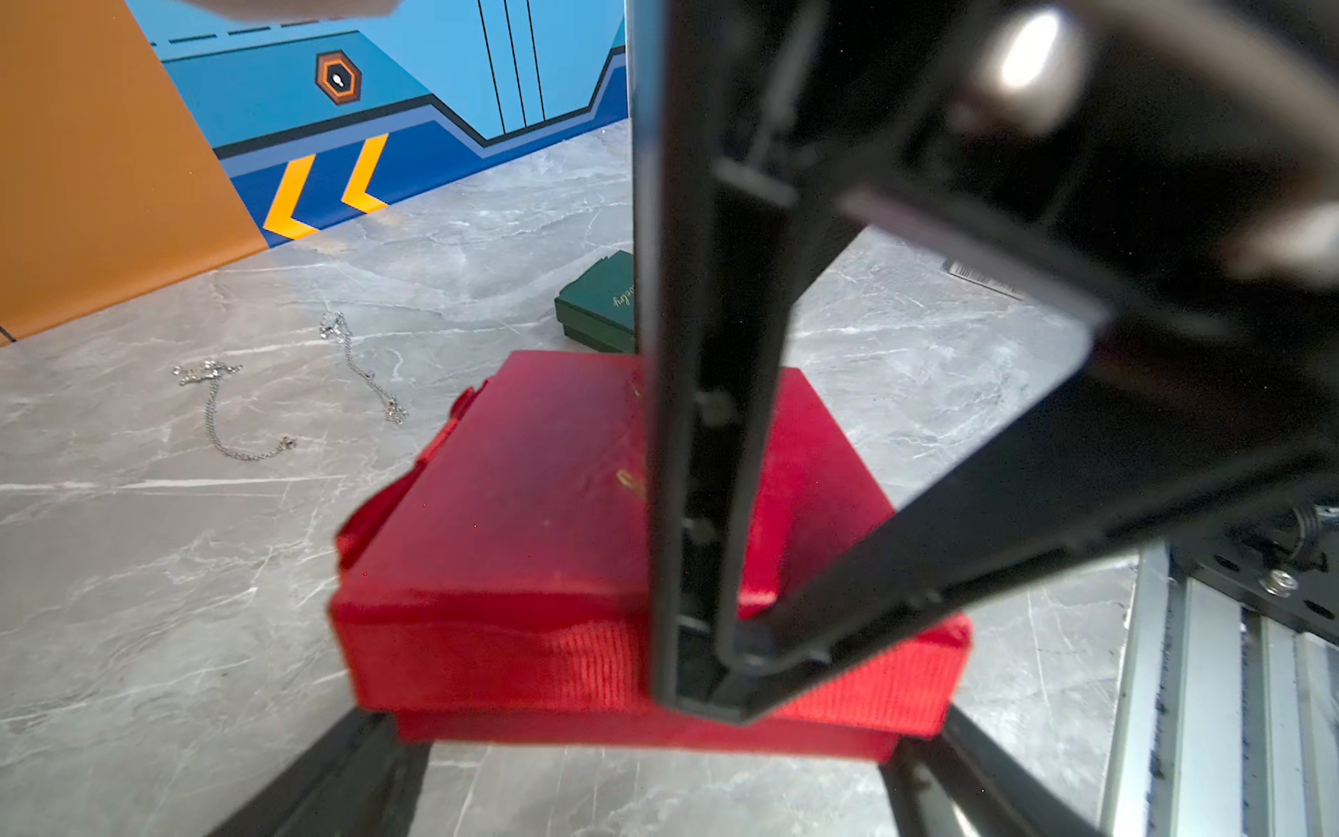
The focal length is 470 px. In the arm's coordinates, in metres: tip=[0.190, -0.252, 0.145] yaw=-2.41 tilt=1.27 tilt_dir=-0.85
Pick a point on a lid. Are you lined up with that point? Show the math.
Lid: pixel (537, 506)
Spot straight below the gripper: (646, 800)
Offset right in the picture: about -0.020 m
Offset up in the picture: about 0.010 m
Picture right, in the arm's axes = (cos(yaw), sin(yaw)) = (cos(-2.41), sin(-2.41)) = (-0.744, -0.668)
Picture up, in the arm's axes = (-sin(yaw), cos(yaw)) = (0.668, -0.744)
Move = offset right * picture right + offset up * picture up = -0.020 * (-0.744, -0.668) + 0.010 * (0.668, -0.744) = (0.022, 0.006) m
Goal = tip + move = (0.190, -0.252) + (0.022, 0.006) = (0.212, -0.246) m
Length of the move = sqrt(0.022^2 + 0.006^2) = 0.023 m
Lined up (within 0.02 m)? 0.023 >= 0.02, so no
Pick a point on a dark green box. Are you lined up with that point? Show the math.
Dark green box: pixel (599, 303)
Spot straight below the gripper: (646, 800)
Offset right in the picture: about -0.038 m
Offset up in the picture: about 0.272 m
Picture right, in the arm's axes = (cos(yaw), sin(yaw)) = (cos(-2.41), sin(-2.41)) = (-0.744, -0.668)
Picture up, in the arm's axes = (-sin(yaw), cos(yaw)) = (0.668, -0.744)
Move = offset right * picture right + offset up * picture up = -0.038 * (-0.744, -0.668) + 0.272 * (0.668, -0.744) = (0.210, -0.177) m
Goal = tip + move = (0.190, -0.252) + (0.210, -0.177) = (0.400, -0.429) m
Length of the move = sqrt(0.210^2 + (-0.177)^2) = 0.275 m
Lined up (within 0.02 m)? 0.275 >= 0.02, so no
